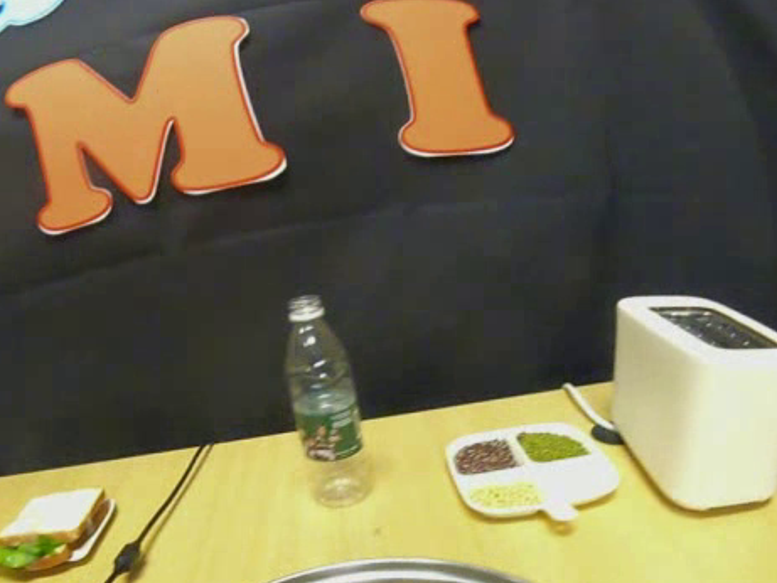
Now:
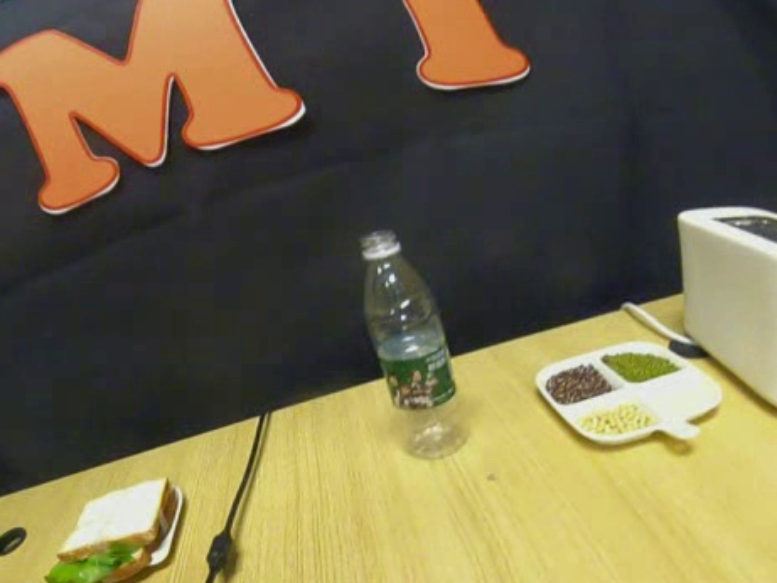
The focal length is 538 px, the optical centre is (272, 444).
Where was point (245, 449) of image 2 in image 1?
[178, 473]
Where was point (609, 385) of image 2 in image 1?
[514, 461]
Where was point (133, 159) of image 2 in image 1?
[125, 194]
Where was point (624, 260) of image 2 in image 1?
[577, 340]
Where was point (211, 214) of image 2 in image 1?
[187, 254]
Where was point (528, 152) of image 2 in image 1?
[498, 225]
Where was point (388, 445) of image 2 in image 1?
[299, 489]
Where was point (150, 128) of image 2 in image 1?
[145, 167]
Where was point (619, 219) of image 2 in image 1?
[578, 299]
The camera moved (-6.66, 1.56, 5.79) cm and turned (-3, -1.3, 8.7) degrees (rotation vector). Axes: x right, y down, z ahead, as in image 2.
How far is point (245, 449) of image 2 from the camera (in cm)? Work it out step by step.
Match in image 1: (178, 473)
Lens distortion: small
Without the rotation = (178, 473) rotated by (3, 1.3, -8.7) degrees = (194, 458)
Disparity in x = 194 − 245 = -51 px
Pixels from centre = 194 − 272 = -78 px
Depth = (focal length × move right − pixels from centre × move ahead) ÷ disparity = (538 × (-6.66) − (-78) × 5.79) ÷ (-51) = (-3583.08 − (-451.62)) ÷ (-51) = -3131.46 ÷ (-51) = 61.4 cm
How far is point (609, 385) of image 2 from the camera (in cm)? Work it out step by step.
Match in image 1: (514, 461)
Lens distortion: too large to triangulate
Estimated depth ≈ 43.8 cm
